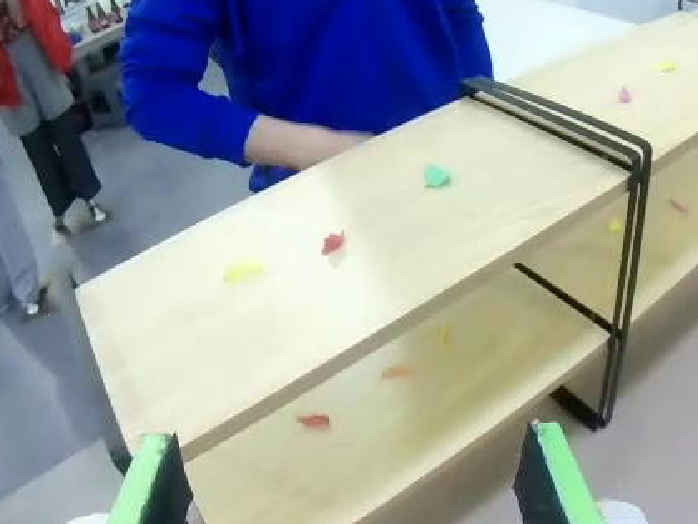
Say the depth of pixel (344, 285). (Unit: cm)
38.6 centimetres.

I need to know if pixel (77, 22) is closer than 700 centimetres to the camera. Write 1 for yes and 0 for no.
1

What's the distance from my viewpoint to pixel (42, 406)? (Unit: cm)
204.4 centimetres.

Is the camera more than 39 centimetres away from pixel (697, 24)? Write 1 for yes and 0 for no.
1

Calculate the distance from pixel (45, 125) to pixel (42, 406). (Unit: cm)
135.1 centimetres.

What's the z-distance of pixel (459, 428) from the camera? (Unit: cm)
49.3 centimetres.

